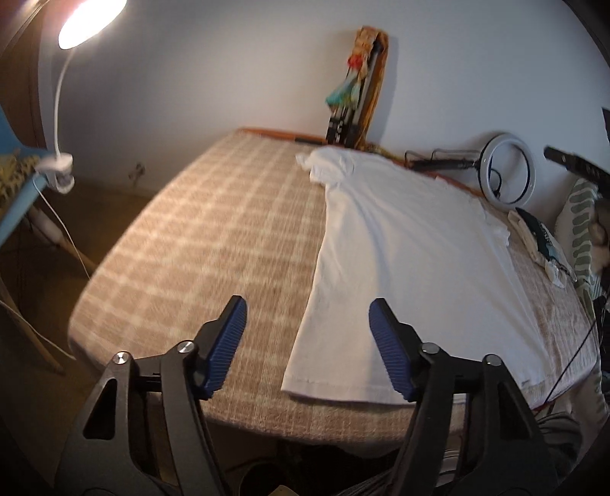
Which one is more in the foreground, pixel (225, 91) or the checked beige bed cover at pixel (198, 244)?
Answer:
Closer: the checked beige bed cover at pixel (198, 244)
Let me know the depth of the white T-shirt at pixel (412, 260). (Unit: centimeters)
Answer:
About 28.5 centimeters from the camera.
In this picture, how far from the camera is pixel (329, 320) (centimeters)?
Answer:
Maybe 21.9 centimeters.
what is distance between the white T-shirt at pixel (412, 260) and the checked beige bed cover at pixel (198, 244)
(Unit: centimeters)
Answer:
27.0 centimeters or so.
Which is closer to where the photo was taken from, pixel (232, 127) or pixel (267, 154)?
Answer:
Should be pixel (267, 154).
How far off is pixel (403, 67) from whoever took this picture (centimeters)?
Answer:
Depth: 43.5 centimeters.
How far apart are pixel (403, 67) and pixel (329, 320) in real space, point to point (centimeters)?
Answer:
My estimate is 60.8 centimeters.
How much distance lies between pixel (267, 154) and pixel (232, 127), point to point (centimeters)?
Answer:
Around 23.9 centimeters.
